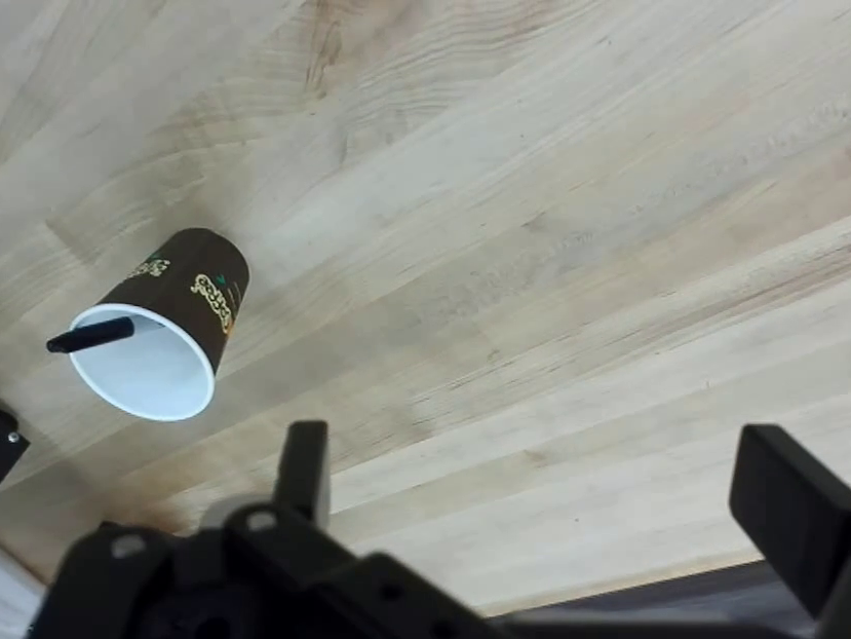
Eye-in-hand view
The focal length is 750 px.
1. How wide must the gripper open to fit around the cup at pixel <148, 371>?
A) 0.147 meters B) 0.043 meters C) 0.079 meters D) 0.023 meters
C
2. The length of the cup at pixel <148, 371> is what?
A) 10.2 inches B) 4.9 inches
B
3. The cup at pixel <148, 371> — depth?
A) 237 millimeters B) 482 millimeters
B
